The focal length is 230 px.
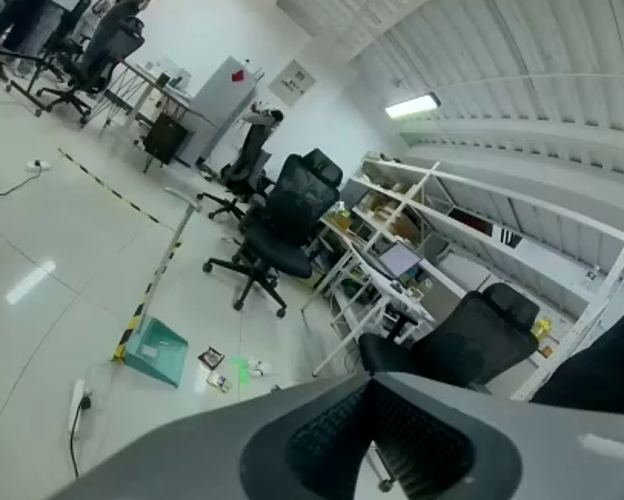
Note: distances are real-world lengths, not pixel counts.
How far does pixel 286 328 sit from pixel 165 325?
906 millimetres

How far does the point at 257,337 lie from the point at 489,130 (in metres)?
3.26

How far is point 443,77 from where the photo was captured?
223.5 centimetres

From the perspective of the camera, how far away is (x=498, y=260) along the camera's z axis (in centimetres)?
156.0

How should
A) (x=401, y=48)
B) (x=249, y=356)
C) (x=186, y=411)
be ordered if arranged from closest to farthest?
(x=186, y=411)
(x=249, y=356)
(x=401, y=48)

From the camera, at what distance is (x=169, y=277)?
53.10 inches

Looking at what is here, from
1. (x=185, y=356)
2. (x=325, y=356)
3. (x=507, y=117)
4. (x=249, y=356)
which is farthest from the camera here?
(x=507, y=117)

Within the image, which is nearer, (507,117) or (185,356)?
(185,356)

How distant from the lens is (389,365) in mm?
954

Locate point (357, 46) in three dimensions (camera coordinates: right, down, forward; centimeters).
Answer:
(53.3, -316.5, 293.9)

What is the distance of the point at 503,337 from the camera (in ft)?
2.96

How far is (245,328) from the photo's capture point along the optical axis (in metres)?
1.42

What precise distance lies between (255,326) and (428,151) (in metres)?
4.05

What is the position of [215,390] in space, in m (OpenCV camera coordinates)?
(-0.449, 0.604, 0.930)

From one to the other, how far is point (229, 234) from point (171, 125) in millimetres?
1634

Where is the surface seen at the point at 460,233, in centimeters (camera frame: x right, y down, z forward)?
(137.7, -17.7, 188.5)

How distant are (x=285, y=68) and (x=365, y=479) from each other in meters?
4.82

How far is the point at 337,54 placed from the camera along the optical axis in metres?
3.36

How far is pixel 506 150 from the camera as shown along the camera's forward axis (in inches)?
88.89

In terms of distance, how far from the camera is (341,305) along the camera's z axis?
7.830ft

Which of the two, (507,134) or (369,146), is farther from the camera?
(369,146)

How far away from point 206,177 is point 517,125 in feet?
13.59
